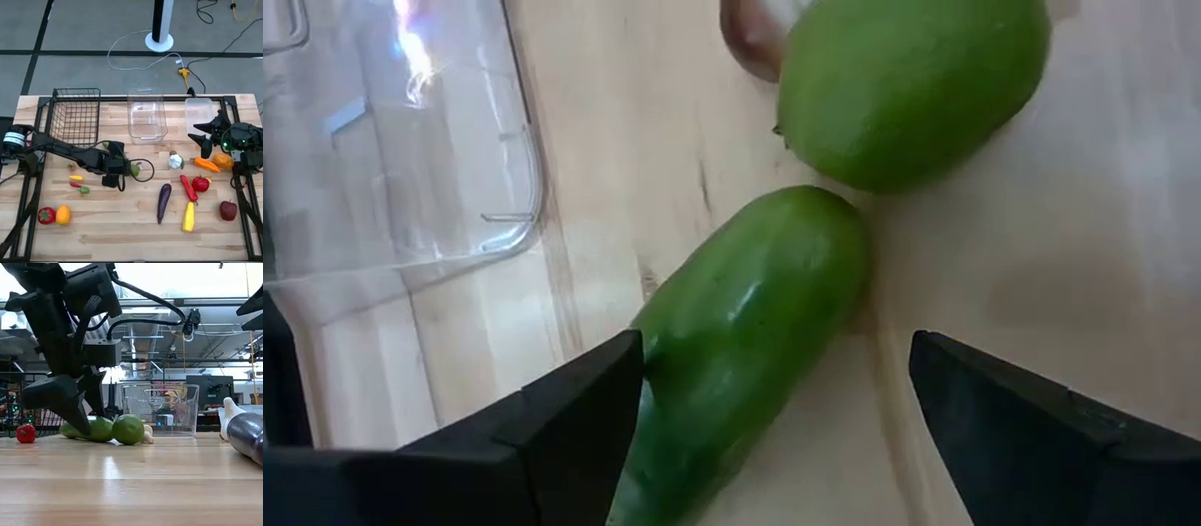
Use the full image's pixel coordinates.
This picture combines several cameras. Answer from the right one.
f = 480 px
To point right at the green cucumber near (x=739, y=343), I need to shift 0.9 cm to the left and 0.3 cm up.
